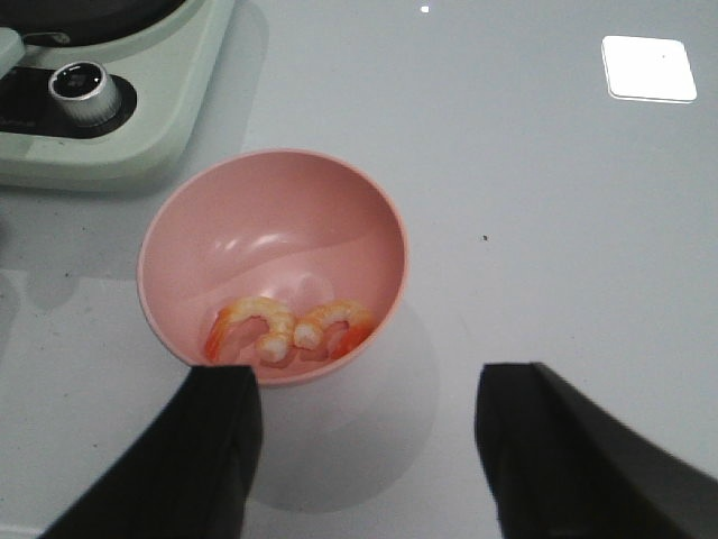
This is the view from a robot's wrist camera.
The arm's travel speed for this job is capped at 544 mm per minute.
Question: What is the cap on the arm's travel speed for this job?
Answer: The arm's travel speed is capped at 544 mm per minute.

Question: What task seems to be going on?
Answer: The gripper seems to be handling shrimp in a bowl next to a stove, perhaps for a cooking task.

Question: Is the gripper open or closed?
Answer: It is open.

Question: How far off is the point at [153, 428] from the pink bowl seen at [275, 253]? Reply in plain English.
Answer: I get 9.7 in.

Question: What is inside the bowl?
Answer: Two shrimp.

